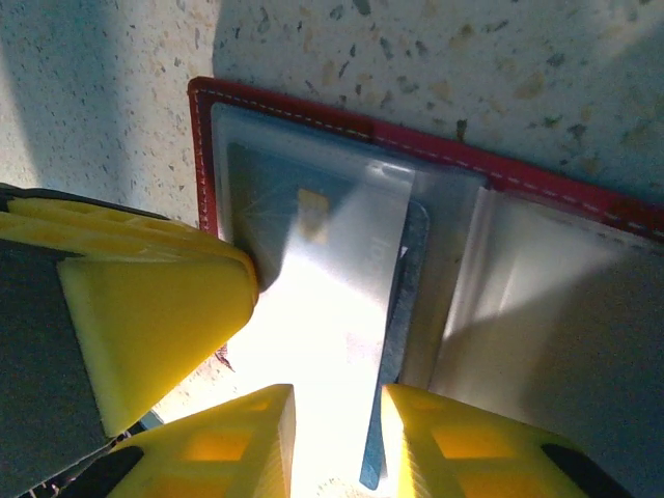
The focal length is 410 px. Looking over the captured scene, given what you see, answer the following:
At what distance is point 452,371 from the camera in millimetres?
85

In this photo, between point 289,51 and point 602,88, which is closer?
point 602,88

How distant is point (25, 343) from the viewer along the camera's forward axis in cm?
7.0

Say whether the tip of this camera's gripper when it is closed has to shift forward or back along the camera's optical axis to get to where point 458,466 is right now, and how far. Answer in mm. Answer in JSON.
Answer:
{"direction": "back", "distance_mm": 35}

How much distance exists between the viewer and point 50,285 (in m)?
0.07

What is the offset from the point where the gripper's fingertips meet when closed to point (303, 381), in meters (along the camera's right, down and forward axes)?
(-0.010, 0.003, 0.026)

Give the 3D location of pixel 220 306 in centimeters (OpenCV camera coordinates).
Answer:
(-2.5, 1.2, 9.0)

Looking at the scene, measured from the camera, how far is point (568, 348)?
0.07 m

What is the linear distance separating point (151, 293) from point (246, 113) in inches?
1.77

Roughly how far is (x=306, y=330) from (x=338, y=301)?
1.9cm

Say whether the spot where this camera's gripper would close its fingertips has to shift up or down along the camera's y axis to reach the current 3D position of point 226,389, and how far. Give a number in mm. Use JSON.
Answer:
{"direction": "down", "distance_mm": 28}

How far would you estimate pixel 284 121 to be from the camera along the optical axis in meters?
0.09

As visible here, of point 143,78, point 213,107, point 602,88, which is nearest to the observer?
point 602,88

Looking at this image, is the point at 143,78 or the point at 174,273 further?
the point at 143,78

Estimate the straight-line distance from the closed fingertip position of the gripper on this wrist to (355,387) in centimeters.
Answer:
1.0

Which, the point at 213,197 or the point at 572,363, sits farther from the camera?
the point at 213,197

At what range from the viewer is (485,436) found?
0.07 meters

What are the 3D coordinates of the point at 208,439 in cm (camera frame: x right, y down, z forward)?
(-2.2, 3.3, 7.1)

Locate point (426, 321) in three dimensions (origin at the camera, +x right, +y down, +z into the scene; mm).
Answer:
(18, 13, 80)

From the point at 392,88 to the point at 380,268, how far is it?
0.03 m

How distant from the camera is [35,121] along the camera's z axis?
226mm

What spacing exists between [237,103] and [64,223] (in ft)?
0.17

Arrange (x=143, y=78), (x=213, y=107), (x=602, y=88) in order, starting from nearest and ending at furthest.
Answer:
1. (x=602, y=88)
2. (x=213, y=107)
3. (x=143, y=78)

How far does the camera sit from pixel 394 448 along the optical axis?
8.0cm

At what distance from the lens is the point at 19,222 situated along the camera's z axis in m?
0.08

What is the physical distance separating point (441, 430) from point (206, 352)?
0.168 ft

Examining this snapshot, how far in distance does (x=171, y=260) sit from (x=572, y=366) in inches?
3.05
